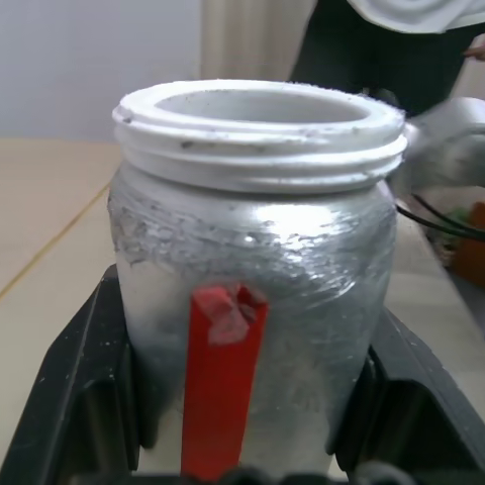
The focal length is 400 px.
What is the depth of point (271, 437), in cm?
6.2
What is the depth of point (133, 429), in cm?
6.6
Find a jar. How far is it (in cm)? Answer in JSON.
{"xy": [247, 182], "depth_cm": 5.2}
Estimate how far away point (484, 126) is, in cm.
27.0
